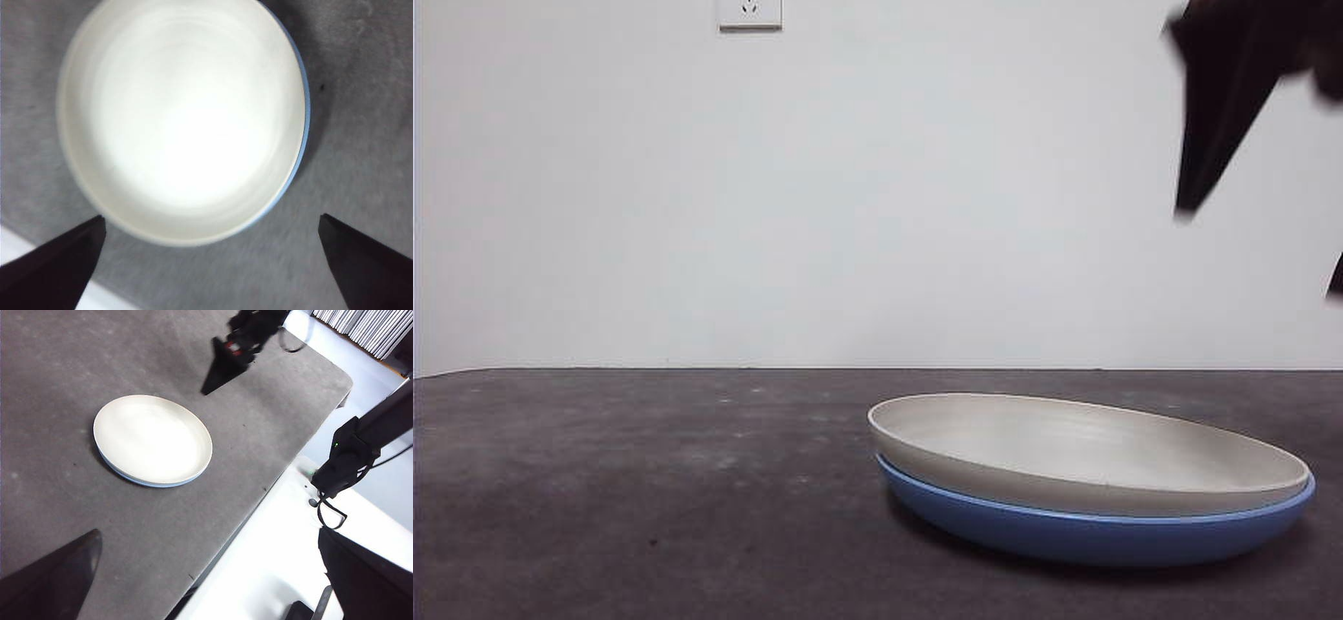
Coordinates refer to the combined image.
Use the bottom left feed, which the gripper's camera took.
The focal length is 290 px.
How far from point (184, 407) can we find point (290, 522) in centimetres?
31.7

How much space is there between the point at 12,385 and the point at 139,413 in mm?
217

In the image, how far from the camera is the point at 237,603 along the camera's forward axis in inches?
16.60

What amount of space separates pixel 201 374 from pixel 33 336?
359 mm

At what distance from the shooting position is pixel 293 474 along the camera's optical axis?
0.61 m

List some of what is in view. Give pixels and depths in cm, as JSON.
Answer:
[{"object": "white plate", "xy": [152, 438], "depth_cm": 53.4}]

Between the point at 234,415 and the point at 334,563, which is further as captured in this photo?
the point at 234,415

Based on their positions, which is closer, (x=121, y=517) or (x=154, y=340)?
(x=121, y=517)

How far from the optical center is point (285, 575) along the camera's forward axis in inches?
18.52

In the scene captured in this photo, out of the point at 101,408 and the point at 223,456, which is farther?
the point at 223,456

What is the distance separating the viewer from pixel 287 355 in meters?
0.91

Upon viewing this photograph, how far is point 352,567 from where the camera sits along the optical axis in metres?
0.10

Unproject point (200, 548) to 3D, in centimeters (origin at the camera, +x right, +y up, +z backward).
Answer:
(-1.6, -12.7, -45.2)

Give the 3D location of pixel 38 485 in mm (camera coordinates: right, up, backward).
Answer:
(-248, -29, -423)

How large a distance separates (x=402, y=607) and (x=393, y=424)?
460mm

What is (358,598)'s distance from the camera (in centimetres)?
9.4

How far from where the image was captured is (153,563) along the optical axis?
413mm

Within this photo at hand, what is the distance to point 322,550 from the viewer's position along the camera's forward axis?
0.12m
